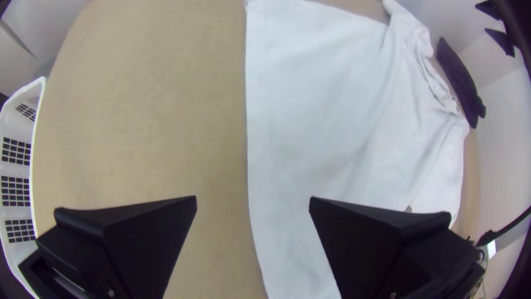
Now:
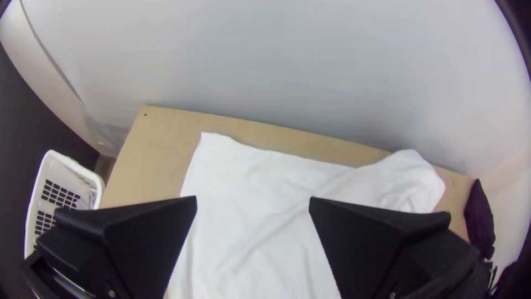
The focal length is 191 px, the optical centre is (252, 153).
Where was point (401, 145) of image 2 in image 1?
out of view
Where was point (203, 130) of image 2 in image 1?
out of view
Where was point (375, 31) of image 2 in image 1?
out of view
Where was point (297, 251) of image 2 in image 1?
[249, 36]
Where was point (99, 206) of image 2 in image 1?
[42, 97]
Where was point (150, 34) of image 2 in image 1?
out of view
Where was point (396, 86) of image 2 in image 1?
out of view
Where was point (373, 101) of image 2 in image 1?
out of view
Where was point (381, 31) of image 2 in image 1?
out of view
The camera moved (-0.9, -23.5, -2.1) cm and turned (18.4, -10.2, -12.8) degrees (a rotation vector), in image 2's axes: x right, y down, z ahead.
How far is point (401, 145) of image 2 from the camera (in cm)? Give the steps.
Match in image 1: out of view, so can't triangulate
Depth ≈ 38.5 cm
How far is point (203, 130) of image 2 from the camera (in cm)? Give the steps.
Match in image 1: out of view, so can't triangulate
Depth ≈ 38.6 cm
